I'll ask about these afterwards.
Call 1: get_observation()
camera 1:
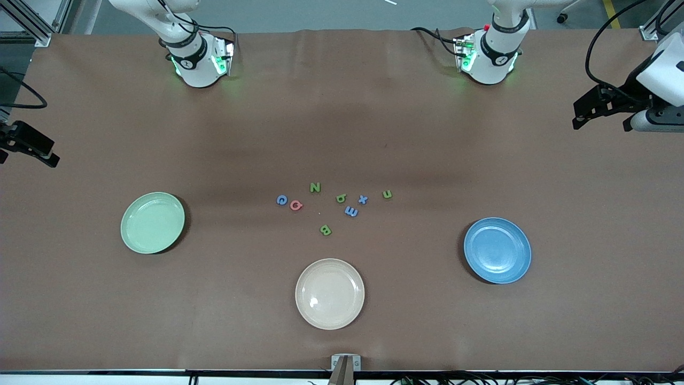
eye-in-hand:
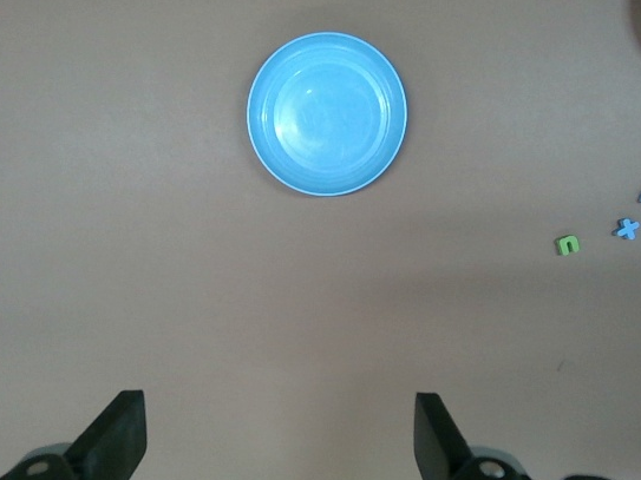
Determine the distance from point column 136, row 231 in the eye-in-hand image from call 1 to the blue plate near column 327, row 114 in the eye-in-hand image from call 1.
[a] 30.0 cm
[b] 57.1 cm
a
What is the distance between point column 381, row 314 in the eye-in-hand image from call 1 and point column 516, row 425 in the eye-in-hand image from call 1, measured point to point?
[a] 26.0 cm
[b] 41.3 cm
a
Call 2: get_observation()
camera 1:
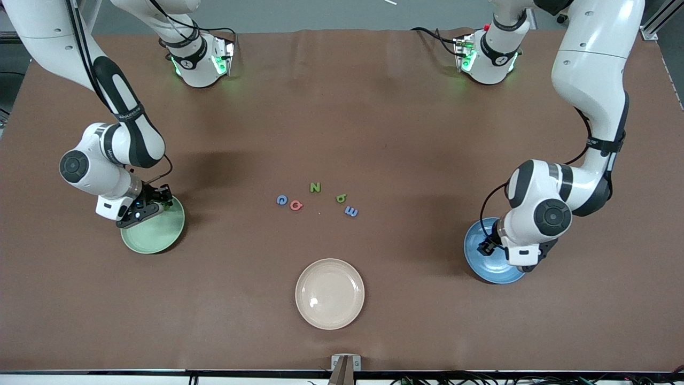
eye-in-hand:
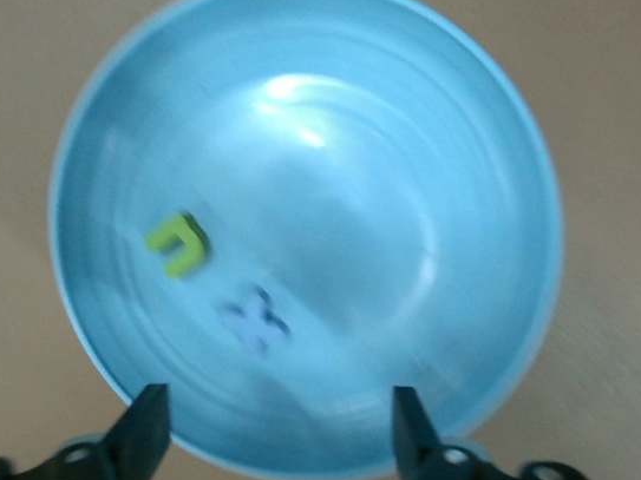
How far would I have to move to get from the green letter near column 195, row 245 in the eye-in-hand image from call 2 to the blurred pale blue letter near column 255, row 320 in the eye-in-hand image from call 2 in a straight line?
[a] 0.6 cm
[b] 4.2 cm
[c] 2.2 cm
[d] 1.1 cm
b
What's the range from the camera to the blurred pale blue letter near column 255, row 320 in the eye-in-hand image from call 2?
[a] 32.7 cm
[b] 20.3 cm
b
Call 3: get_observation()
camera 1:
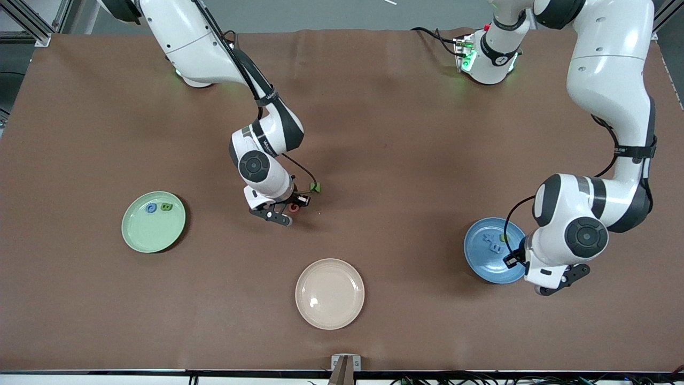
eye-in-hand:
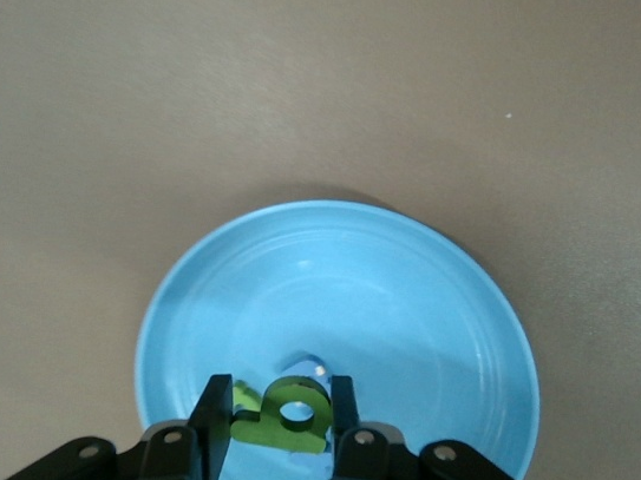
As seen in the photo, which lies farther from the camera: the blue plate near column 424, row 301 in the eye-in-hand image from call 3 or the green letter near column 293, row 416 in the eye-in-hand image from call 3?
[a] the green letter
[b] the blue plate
b
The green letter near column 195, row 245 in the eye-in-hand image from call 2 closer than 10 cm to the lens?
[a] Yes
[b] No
b
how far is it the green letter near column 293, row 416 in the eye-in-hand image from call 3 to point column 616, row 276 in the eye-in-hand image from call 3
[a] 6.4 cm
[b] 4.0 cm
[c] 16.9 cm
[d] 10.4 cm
c
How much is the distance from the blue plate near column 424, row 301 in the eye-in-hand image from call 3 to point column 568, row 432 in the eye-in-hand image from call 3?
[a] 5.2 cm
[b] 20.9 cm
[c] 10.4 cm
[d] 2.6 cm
c
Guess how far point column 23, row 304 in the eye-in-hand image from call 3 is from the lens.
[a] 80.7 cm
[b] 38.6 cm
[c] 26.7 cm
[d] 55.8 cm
c
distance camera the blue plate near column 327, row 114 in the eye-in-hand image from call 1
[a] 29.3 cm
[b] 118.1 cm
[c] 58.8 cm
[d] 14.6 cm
c
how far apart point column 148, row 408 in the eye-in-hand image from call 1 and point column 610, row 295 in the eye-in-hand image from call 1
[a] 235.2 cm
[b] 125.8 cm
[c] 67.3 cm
c
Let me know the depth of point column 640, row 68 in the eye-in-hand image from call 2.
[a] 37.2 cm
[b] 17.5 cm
b
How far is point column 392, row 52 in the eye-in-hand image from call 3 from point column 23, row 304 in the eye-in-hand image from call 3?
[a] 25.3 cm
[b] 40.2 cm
a
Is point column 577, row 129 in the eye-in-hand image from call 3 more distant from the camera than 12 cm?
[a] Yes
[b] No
a
